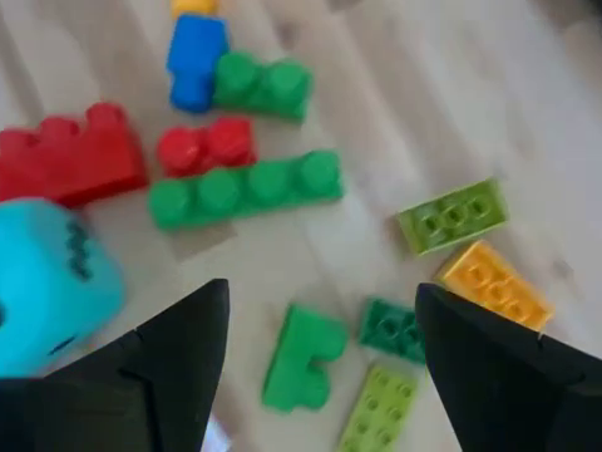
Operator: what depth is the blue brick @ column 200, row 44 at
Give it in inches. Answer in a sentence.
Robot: The blue brick @ column 200, row 44 sits 10.3 inches from the camera.
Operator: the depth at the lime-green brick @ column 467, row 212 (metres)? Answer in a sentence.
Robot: Relative to the camera, the lime-green brick @ column 467, row 212 sits at a depth of 0.258 metres.
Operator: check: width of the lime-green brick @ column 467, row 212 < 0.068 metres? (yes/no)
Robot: yes
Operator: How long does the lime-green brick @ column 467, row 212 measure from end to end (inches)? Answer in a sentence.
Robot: From one end to the other, the lime-green brick @ column 467, row 212 is roughly 2.6 inches.
